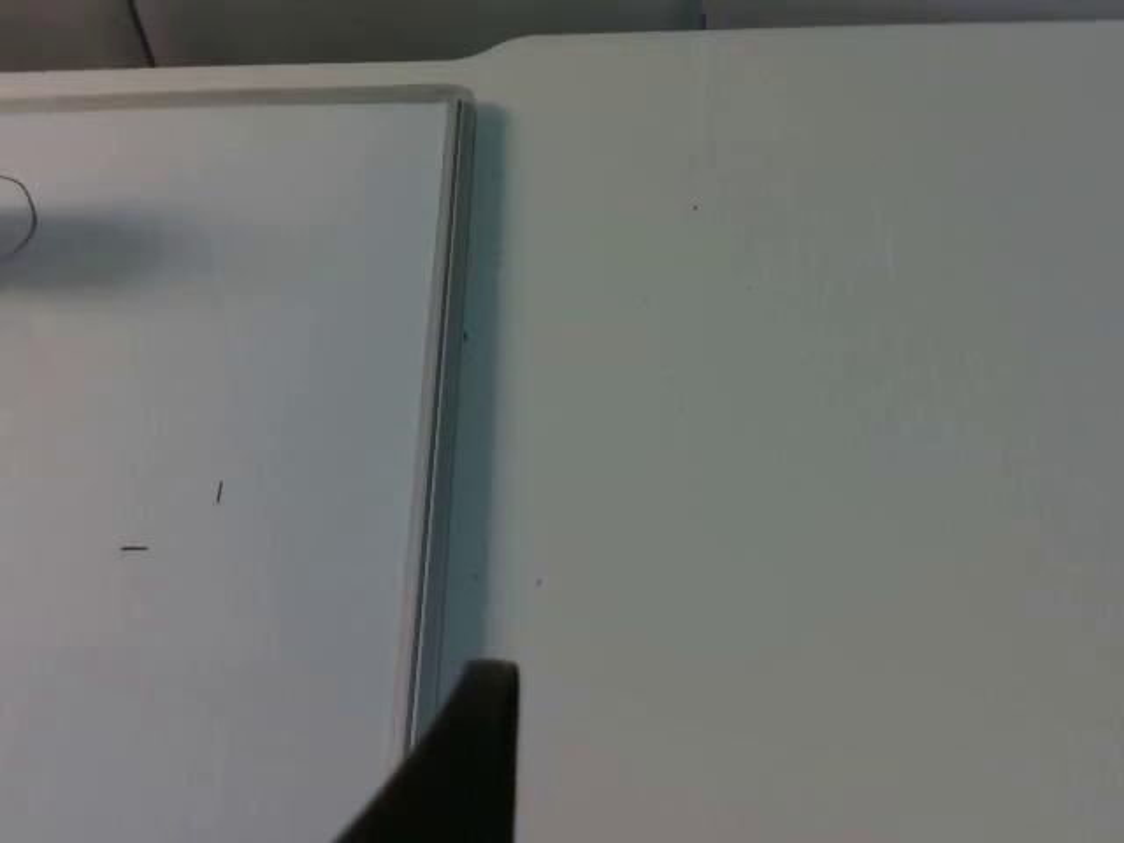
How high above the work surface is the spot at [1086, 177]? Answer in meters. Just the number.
0.000
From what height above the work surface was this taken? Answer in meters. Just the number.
0.374
